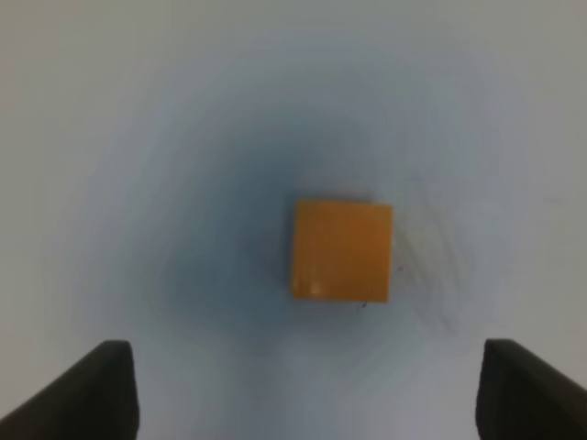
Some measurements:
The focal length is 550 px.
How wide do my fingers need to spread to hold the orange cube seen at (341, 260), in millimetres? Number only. 40
